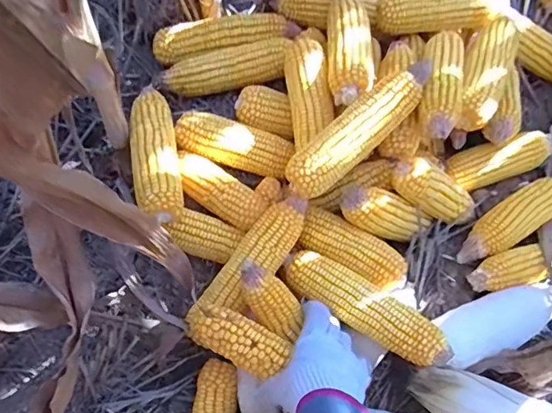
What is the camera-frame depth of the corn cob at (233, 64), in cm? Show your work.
Edge pixels: (161, 83), (284, 56)
Actual size across the line of sight ≈ 17.5 cm
Size in pixels = √((284 - 161)² + (83 - 56)²) = 126 px
Focal length ≈ 490 px
Distance from the camera = focal length · actual size / size in pixels = 490 · 17.5 / 126 = 68.1 cm
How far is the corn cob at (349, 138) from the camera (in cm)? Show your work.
Edge pixels: (290, 190), (431, 68)
Actual size across the line of sight ≈ 21.9 cm
Size in pixels = √((431 - 290)² + (190 - 68)²) = 186 px
Distance from the camera = focal length · actual size / size in pixels = 490 · 21.9 / 186 = 57.7 cm
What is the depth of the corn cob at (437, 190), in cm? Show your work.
Edge pixels: (396, 164), (472, 218)
Actual size across the line of sight ≈ 11.6 cm
Size in pixels = √((472 - 396)² + (218 - 164)²) = 93 px
Distance from the camera = focal length · actual size / size in pixels = 490 · 11.6 / 93 = 61.1 cm
